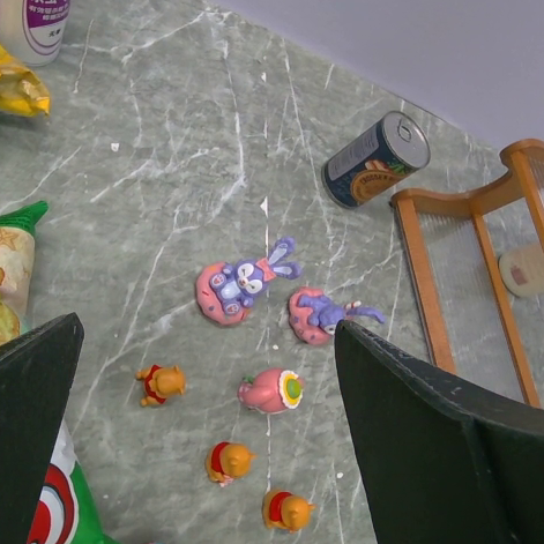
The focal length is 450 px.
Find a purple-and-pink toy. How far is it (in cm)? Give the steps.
Position in the image: (229, 288)
Opposite edges: (199, 303), (298, 266)
Size in the image = √((298 − 199)² + (303 − 266)²) = 106 px
Actual size ≈ 9.8 cm
Depth = focal length × actual size / size in the image = 450 × 9.8 / 106 = 41.6 cm
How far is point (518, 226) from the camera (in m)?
0.786
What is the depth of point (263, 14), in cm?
61.8
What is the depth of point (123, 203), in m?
0.432
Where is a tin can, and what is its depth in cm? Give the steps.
Position in the image: (393, 149)
Opposite edges: (327, 187), (421, 131)
Size in the image = √((421 − 327)² + (187 − 131)²) = 109 px
Actual size ≈ 12.4 cm
Depth = focal length × actual size / size in the image = 450 × 12.4 / 109 = 51.2 cm
